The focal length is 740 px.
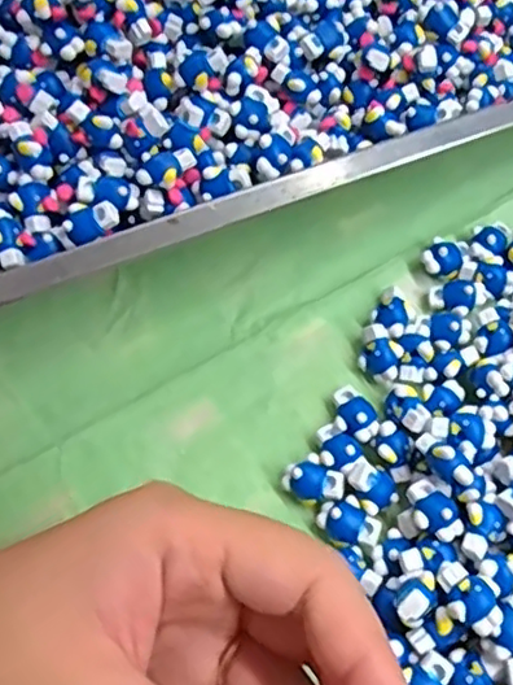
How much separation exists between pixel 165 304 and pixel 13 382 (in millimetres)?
64

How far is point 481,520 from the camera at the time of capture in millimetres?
239

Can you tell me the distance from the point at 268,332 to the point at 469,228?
96mm

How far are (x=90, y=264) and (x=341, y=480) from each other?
0.115 meters

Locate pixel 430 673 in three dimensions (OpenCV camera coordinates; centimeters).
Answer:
(5.4, 10.2, 22.9)

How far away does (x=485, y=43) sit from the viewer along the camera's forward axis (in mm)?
311

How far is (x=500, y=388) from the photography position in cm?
26.5

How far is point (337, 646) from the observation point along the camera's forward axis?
154 millimetres

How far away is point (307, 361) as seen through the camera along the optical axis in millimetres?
290

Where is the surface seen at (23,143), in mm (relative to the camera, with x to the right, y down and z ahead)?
(-83, -71, 269)

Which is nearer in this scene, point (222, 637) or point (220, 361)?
point (222, 637)

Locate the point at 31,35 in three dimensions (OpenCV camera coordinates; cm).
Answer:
(-8.4, -11.6, 28.3)

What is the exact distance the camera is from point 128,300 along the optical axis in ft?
0.979

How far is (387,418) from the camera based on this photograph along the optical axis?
0.271m

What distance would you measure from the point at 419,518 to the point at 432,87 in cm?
17.5

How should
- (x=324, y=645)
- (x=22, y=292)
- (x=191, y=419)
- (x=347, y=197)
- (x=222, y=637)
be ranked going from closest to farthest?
1. (x=324, y=645)
2. (x=222, y=637)
3. (x=22, y=292)
4. (x=191, y=419)
5. (x=347, y=197)

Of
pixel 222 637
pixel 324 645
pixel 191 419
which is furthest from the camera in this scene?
pixel 191 419

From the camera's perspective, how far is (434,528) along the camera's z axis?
0.245m

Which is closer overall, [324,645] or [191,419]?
[324,645]

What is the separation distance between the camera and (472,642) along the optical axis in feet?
0.777

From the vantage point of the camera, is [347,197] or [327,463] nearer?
[327,463]

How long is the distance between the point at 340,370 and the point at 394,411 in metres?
0.029

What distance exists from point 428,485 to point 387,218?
0.381 feet
